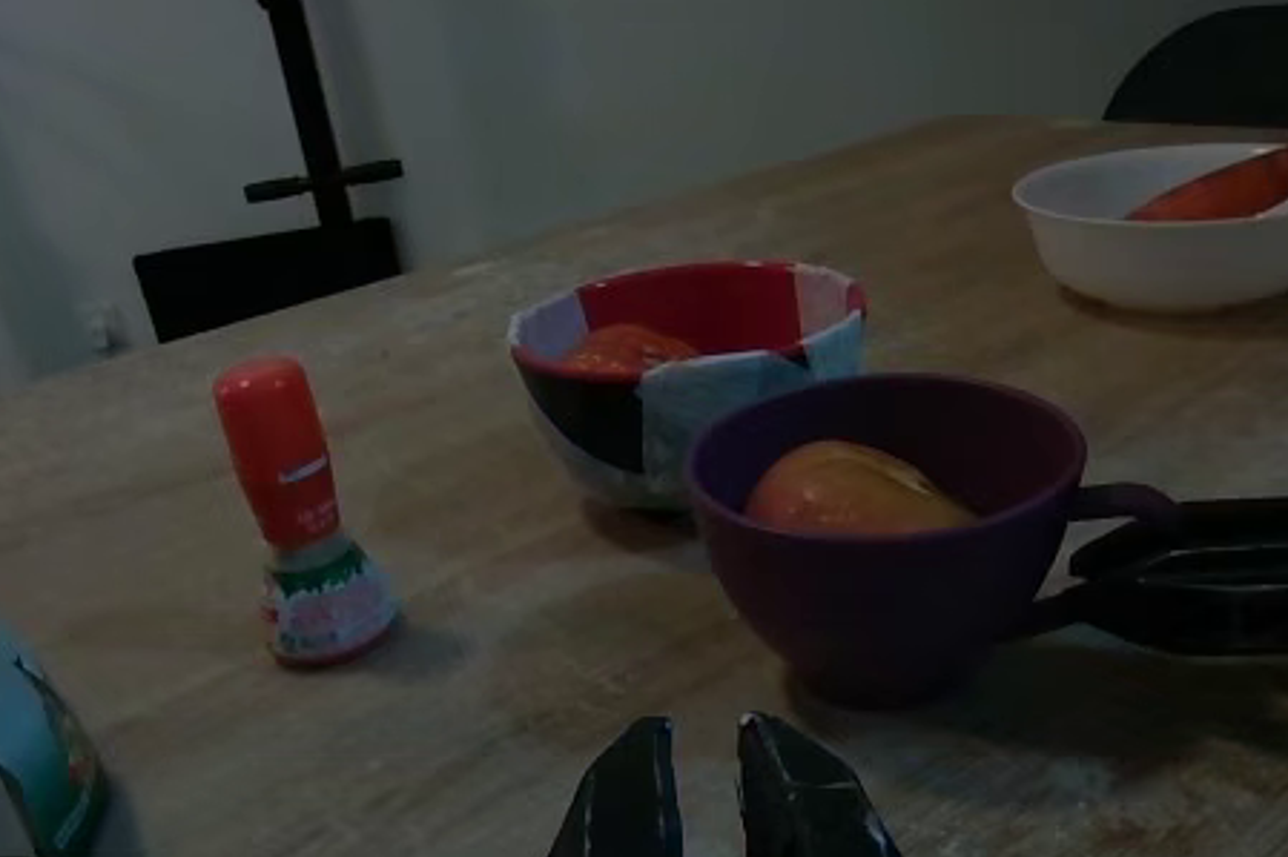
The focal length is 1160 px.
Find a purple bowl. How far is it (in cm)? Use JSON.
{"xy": [879, 620], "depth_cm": 27.7}
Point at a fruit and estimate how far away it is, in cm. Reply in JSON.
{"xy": [827, 488], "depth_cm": 30.0}
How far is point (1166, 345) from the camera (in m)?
0.516
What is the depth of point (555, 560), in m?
0.411
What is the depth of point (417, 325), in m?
0.693
